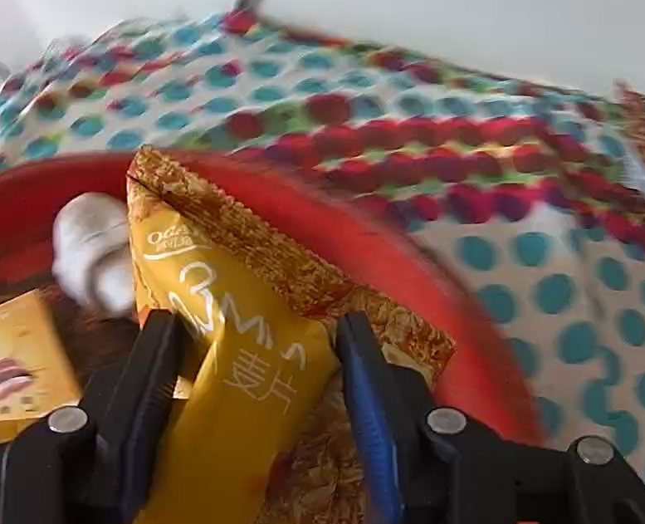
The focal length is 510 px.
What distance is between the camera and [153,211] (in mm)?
124

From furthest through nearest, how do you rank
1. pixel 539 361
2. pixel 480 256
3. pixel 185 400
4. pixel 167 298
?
pixel 480 256
pixel 539 361
pixel 167 298
pixel 185 400

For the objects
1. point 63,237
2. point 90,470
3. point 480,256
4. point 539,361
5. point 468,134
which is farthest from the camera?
point 468,134

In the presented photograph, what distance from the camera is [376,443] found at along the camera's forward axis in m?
0.083

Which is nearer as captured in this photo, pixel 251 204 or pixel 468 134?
pixel 251 204

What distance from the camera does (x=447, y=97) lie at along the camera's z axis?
1.197 ft

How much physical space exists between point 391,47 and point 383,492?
384 millimetres

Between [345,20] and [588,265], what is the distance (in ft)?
0.876

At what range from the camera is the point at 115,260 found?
20.8 cm

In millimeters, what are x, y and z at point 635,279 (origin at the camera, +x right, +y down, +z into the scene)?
(195, 18, 275)

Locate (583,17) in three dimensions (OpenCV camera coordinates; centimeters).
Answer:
(22.1, -18.6, 34.2)

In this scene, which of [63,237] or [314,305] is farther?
[63,237]

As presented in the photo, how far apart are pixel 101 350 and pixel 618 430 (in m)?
0.253

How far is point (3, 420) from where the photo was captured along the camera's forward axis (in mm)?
146

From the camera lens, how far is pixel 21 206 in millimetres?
233

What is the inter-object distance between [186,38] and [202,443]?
36.7 cm

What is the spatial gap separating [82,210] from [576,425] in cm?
25.1

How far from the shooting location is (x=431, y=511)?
0.070 metres

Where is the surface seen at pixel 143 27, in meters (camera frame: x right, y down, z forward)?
(-0.153, -0.200, 0.387)

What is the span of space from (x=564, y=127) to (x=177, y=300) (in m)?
0.350

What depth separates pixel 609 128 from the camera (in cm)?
36.6

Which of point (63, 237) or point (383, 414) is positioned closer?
point (383, 414)

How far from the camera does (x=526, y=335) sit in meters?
0.246
